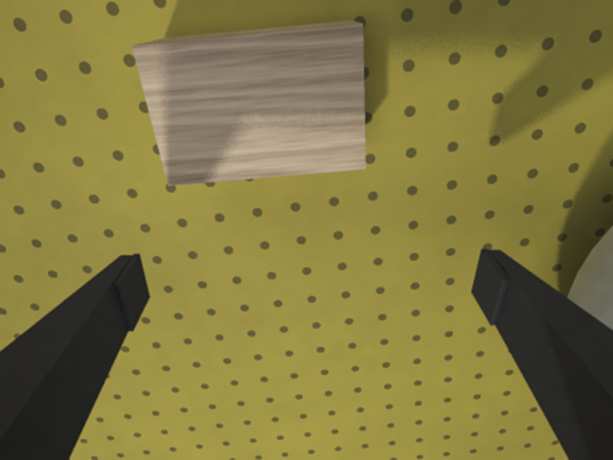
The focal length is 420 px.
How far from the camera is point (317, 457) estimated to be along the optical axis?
0.937 feet

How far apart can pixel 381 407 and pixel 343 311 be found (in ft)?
0.269

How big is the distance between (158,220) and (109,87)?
6.2 centimetres

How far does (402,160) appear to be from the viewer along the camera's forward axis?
0.609ft

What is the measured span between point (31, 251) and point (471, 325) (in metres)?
0.233

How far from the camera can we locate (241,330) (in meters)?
0.231

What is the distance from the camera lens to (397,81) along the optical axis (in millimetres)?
170

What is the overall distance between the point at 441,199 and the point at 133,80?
143 millimetres

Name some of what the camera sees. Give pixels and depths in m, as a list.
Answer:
- block [257,102]: 0.138 m

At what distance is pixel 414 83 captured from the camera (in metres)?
0.170

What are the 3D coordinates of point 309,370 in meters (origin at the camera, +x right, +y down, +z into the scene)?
(0.002, 0.083, 0.246)

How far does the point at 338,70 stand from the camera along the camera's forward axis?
13.4 cm

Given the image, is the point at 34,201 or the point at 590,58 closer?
the point at 590,58

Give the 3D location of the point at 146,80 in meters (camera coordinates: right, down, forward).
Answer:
(-0.052, -0.048, 0.135)

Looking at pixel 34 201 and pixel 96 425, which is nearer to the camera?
pixel 34 201

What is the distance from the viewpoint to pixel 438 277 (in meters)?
0.216

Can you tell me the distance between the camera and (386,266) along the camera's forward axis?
21.2 centimetres

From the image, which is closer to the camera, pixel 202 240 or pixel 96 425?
pixel 202 240
